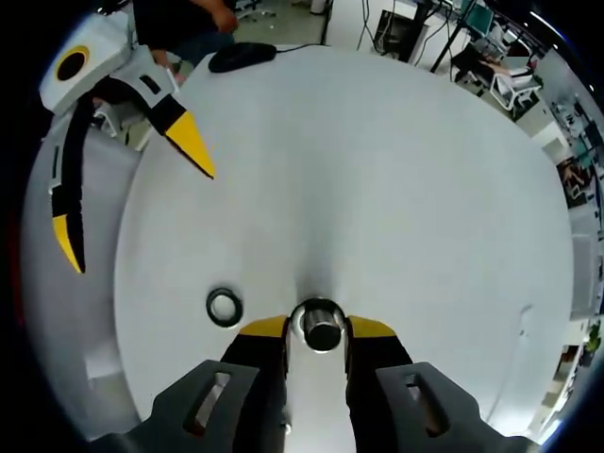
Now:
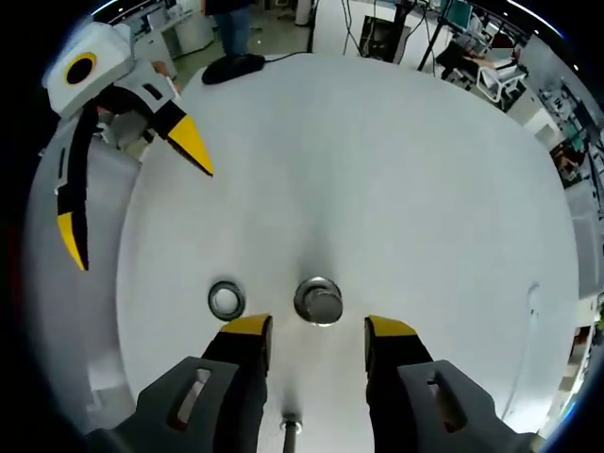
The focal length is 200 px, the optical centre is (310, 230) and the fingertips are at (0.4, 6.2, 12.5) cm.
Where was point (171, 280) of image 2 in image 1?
[167, 284]
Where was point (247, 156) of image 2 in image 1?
[252, 156]
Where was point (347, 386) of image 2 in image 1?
[333, 390]
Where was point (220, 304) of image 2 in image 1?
[218, 311]
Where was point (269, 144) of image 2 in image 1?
[276, 145]
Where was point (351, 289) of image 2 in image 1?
[349, 299]
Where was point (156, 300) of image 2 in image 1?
[152, 302]
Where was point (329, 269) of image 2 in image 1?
[329, 280]
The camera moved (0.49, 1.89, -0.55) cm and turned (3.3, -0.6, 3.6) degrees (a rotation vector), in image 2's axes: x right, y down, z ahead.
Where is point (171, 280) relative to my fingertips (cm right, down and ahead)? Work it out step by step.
Same point in image 1: (167, 284)
Lens distortion: too large to triangulate
Estimated depth ≈ 16.0 cm
Right of the camera ≈ -13.9 cm
Down from the camera ≈ 5.0 cm
Offset = (right, down, depth) - fingertips = (-13.9, 5.0, 16.0) - (0.4, 6.2, 12.5) = (-14.3, -1.2, 3.5) cm
If I closed now, would that point be between the fingertips? no
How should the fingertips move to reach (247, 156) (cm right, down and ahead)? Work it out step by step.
Same point in image 1: (252, 156)
Lens distortion: too large to triangulate
Estimated depth ≈ 19.9 cm
Right of the camera ≈ -6.8 cm
Down from the camera ≈ -8.1 cm
Offset = (right, down, depth) - fingertips = (-6.8, -8.1, 19.9) - (0.4, 6.2, 12.5) = (-7.2, -14.3, 7.4) cm
If I closed now, would that point be between the fingertips? no
